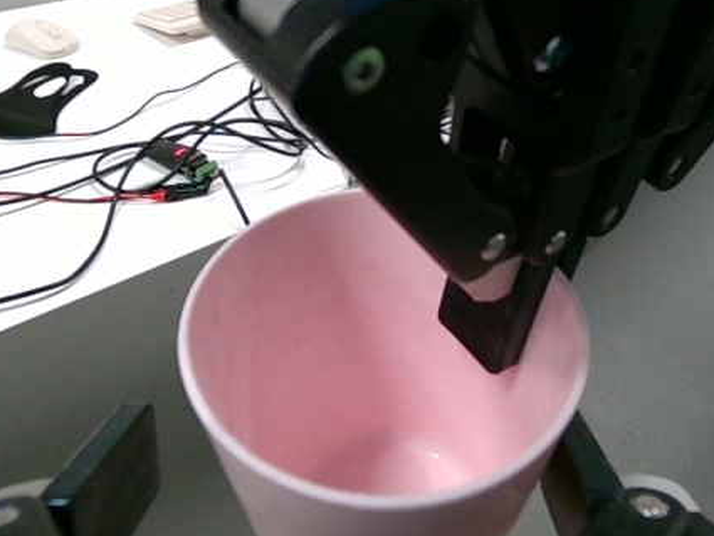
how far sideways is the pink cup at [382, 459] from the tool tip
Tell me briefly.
Approximately 8 mm right.
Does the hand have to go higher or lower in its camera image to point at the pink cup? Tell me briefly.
Needs to go down.
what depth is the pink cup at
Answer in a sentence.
That's 208 mm.
